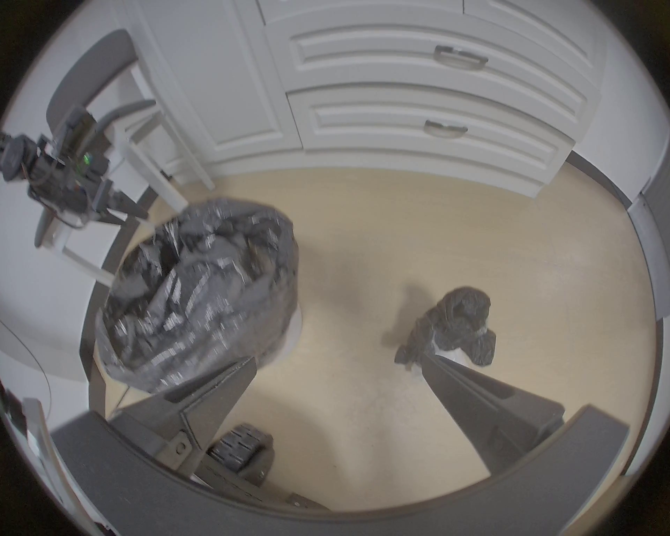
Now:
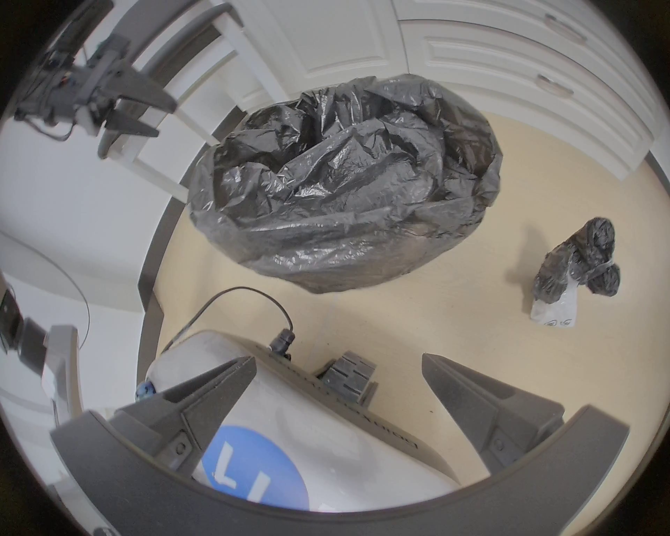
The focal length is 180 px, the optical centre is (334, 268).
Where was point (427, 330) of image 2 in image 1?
[312, 399]
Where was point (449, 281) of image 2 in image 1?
[327, 353]
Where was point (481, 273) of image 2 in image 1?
[358, 341]
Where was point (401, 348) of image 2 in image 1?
[293, 415]
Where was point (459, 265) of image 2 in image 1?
[336, 336]
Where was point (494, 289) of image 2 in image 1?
[373, 354]
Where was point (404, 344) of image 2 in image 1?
[295, 412]
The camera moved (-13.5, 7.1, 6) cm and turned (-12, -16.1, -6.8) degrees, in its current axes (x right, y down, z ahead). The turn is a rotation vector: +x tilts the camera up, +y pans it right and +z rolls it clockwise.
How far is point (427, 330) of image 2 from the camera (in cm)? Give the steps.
Same point in image 1: (312, 399)
Lens distortion: too large to triangulate
Estimated depth ~ 27.9 cm
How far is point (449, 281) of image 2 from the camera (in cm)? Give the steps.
Same point in image 1: (327, 353)
Lens distortion: too large to triangulate
Estimated depth ~ 28.6 cm
